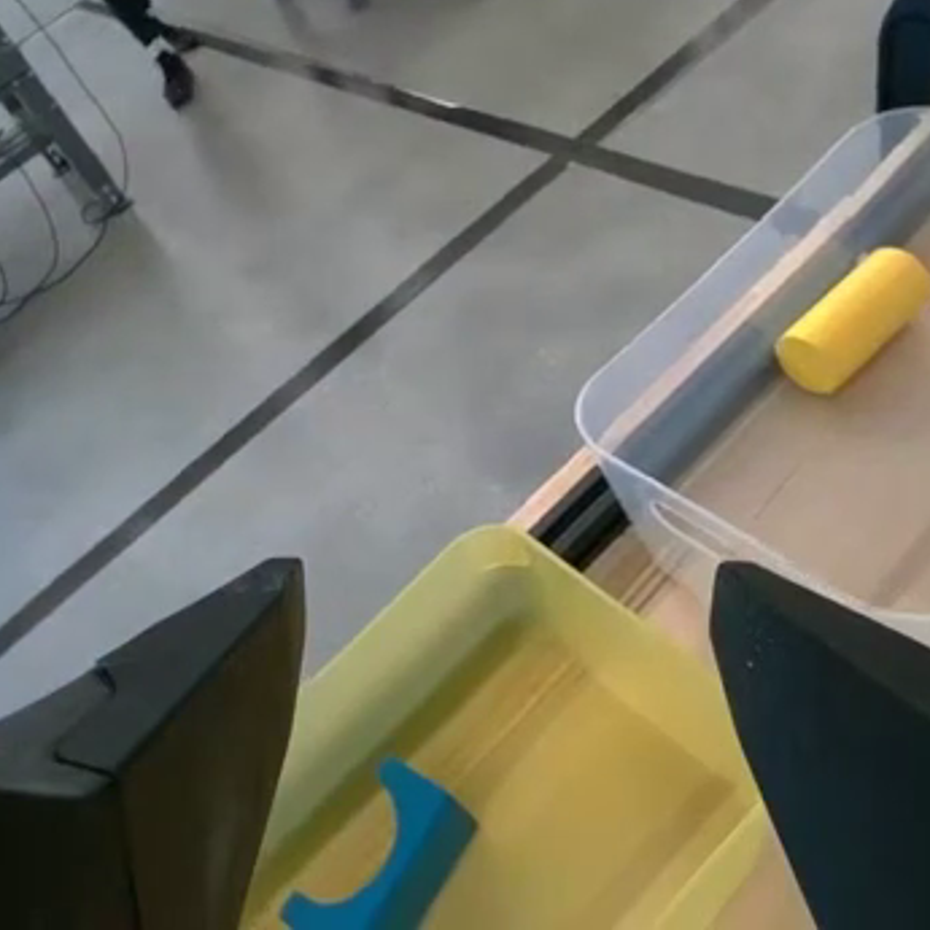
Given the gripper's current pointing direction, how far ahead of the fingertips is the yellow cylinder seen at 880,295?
~25.4 centimetres
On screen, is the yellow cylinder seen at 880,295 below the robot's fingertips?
No
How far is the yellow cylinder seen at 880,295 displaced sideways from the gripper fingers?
Right by 16.4 centimetres
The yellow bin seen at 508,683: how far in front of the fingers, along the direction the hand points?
~18.4 centimetres
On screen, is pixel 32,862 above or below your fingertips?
Below
